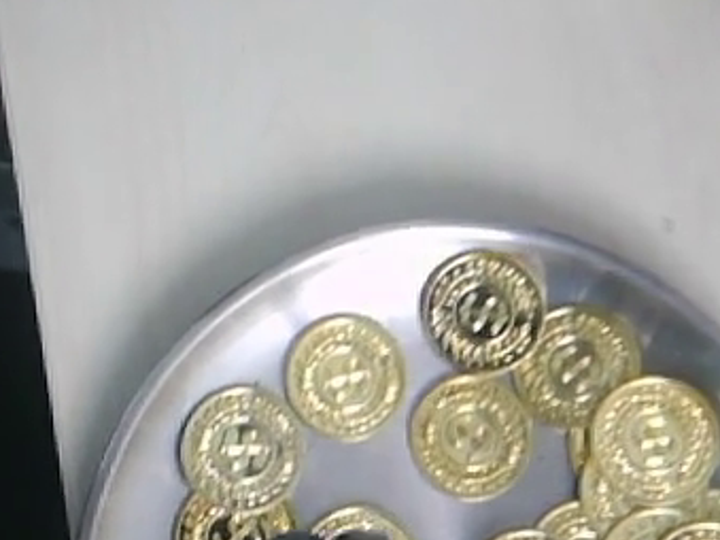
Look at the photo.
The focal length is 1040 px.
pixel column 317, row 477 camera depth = 11 inches
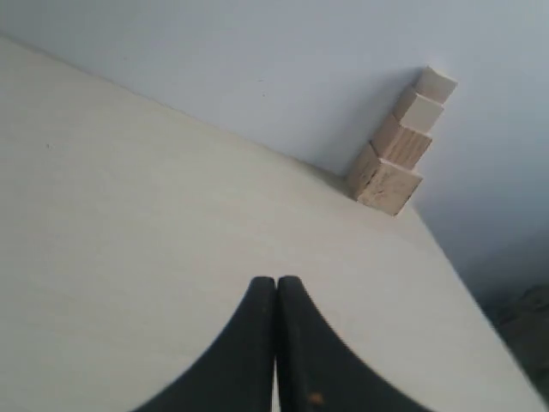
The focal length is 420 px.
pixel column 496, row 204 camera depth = 31 inches
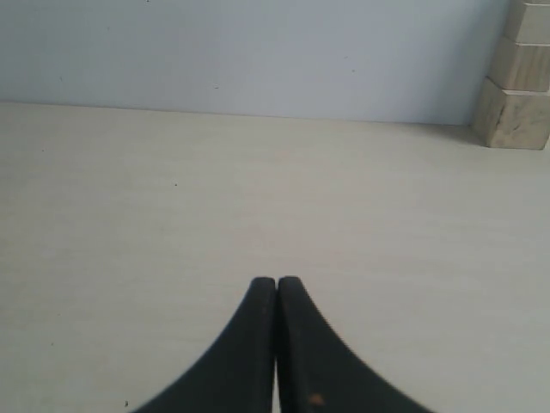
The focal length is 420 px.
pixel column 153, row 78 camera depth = 25 inches
